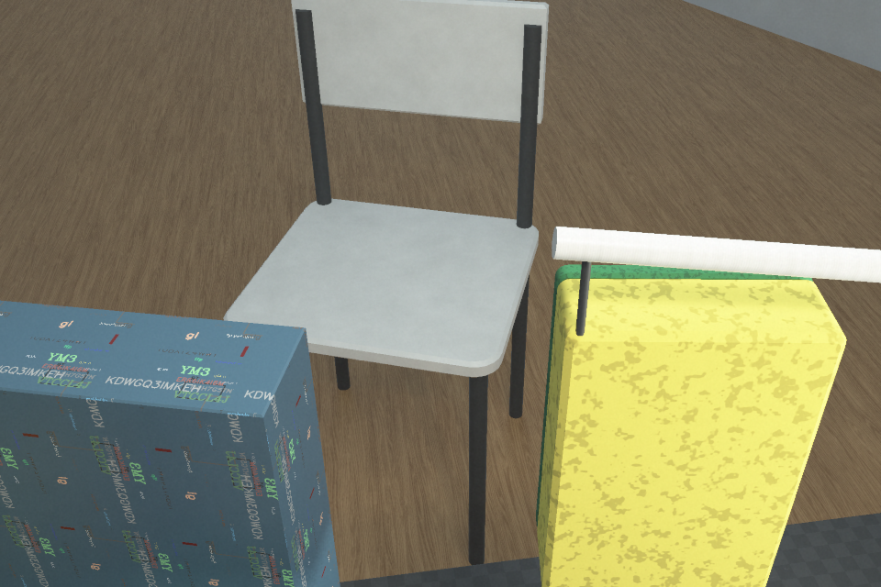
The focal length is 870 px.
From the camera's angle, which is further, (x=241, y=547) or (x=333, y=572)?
(x=333, y=572)

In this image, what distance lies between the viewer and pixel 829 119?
2990 millimetres

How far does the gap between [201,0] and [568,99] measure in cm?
205.7

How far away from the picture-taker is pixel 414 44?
4.657 ft

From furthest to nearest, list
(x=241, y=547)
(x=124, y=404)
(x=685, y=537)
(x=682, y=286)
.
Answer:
(x=241, y=547)
(x=124, y=404)
(x=685, y=537)
(x=682, y=286)

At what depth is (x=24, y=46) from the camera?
146.72 inches

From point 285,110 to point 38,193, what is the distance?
89.2 cm

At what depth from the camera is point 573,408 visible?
9.18 inches

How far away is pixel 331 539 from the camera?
417 millimetres

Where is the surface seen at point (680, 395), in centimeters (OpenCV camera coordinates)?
(6.3, 2.7, 23.0)

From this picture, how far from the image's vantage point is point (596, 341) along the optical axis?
220mm

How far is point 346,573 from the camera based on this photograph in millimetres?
1509

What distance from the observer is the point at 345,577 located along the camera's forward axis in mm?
1503

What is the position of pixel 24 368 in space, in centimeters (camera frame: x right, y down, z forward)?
(-15.7, 2.8, 32.9)

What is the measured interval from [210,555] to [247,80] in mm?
3220

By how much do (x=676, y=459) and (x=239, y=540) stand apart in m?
0.19

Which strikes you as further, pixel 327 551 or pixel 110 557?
pixel 327 551
